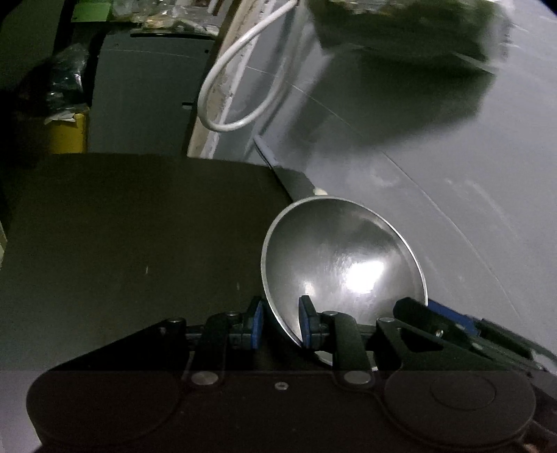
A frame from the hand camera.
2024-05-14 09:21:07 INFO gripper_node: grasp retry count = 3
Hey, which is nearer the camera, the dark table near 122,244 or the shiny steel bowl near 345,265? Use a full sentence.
Of the dark table near 122,244 and the shiny steel bowl near 345,265, the camera is closer to the shiny steel bowl.
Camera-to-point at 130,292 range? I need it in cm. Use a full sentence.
The distance from the camera to the point at 130,292 is 19.9 cm.
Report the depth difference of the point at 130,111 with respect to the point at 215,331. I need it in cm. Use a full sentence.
The additional distance from the camera to the point at 130,111, beyond the point at 215,331, is 66.7 cm.
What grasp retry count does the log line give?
3
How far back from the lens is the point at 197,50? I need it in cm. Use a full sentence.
The camera sees the point at 197,50 at a depth of 70.9 cm.
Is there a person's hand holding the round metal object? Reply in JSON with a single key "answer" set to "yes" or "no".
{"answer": "no"}
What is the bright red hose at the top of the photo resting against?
The hose or cable there is white, not red.
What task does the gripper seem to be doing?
Gripping or handling a round metal dish
